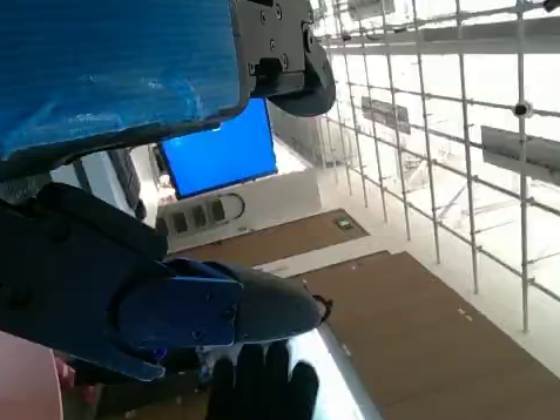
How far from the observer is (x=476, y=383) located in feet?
7.864

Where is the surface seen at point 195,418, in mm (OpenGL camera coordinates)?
(-459, -1127, -2475)

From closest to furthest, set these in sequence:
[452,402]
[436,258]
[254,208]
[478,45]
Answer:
[452,402] → [478,45] → [436,258] → [254,208]

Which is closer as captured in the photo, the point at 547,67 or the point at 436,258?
the point at 547,67

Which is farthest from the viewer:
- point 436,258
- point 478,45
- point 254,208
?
point 254,208

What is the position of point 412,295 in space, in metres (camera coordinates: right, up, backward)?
(0.896, -0.577, -3.199)

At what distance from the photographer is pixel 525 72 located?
2626 mm

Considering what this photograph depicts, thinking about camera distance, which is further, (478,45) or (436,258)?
(436,258)

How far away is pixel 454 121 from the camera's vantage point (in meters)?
3.383

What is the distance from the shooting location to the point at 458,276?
3433mm

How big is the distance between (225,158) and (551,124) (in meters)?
2.024

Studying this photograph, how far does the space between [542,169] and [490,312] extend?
940 mm

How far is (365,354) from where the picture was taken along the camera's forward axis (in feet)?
8.900

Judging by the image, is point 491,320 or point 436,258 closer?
point 491,320

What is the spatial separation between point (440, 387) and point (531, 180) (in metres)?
1.373

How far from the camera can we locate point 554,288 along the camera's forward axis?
288.6 cm

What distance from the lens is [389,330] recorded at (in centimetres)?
288.6

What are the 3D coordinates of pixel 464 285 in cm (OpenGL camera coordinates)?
(128.3, -52.8, -330.8)

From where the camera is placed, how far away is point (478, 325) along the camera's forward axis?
2.811 meters

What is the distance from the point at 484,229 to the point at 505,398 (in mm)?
1341

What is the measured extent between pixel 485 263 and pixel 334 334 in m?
1.269

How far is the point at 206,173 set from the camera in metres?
1.424

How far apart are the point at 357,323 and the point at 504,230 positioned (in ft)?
3.915
